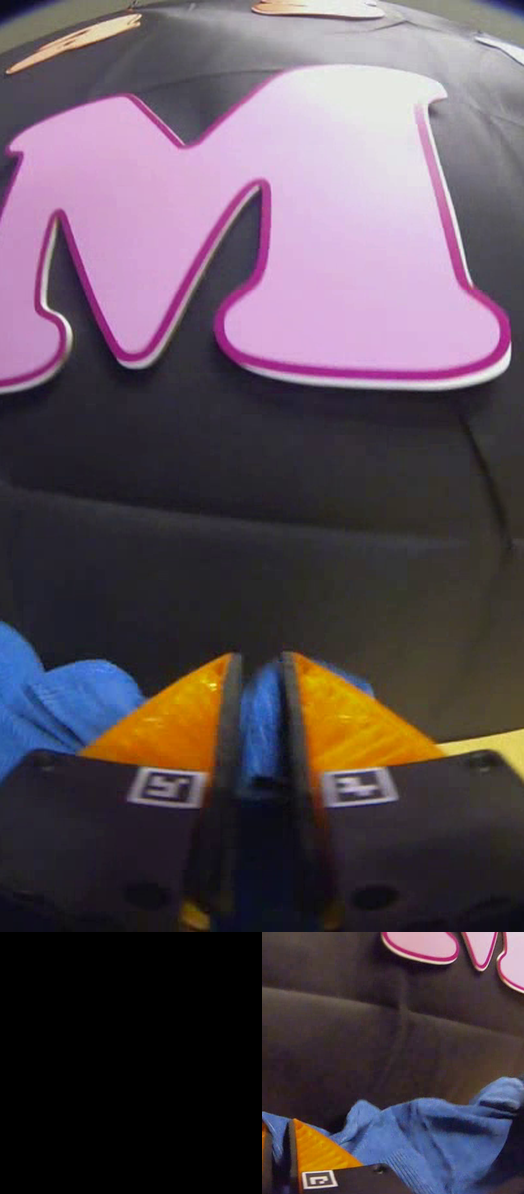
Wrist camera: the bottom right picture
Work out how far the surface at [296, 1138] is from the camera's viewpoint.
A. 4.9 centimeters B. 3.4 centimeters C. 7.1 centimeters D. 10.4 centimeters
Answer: D. 10.4 centimeters
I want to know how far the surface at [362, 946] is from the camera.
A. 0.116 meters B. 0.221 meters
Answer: B. 0.221 meters
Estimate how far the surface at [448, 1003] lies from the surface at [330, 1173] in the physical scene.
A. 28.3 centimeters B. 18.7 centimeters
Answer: A. 28.3 centimeters
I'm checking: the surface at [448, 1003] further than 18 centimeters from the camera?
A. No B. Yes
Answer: B. Yes
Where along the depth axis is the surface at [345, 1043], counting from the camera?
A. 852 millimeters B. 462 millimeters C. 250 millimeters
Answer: C. 250 millimeters
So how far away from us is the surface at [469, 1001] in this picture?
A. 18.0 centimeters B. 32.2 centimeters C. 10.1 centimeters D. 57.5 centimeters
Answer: B. 32.2 centimeters
